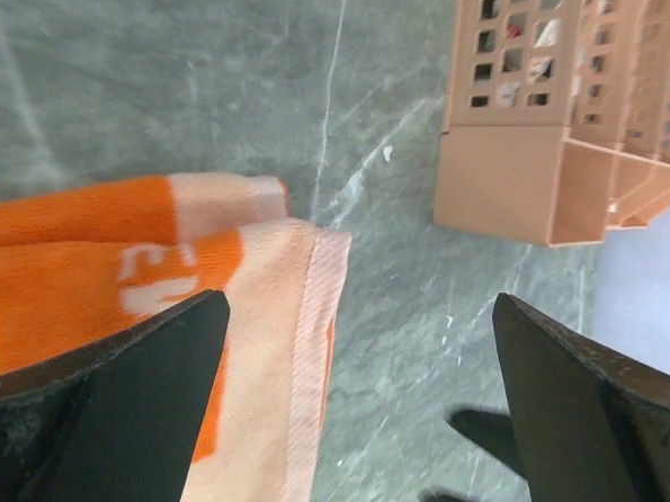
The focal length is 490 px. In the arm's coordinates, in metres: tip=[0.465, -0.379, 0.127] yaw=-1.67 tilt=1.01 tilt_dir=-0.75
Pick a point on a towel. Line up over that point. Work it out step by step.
Towel: at (36, 274)
Where the gripper would land: (239, 265)
Error right in the picture ~ -0.068 m
Error up in the picture ~ 0.003 m
Picture right, in the arm's axes = (cos(yaw), sin(yaw)) = (cos(-1.67), sin(-1.67)) = (-0.099, -0.995)
Picture up, in the arm's axes = (-sin(yaw), cos(yaw)) = (0.995, -0.099)
Move = error right * picture right + error up * picture up = -0.068 * (-0.099, -0.995) + 0.003 * (0.995, -0.099) = (0.010, 0.067) m
Target = tip + move = (0.465, -0.379) + (0.010, 0.067) = (0.475, -0.312) m
Distance to move = sqrt(0.010**2 + 0.067**2) = 0.068 m
Lined up already (within 0.02 m)? 0.068 >= 0.02, so no
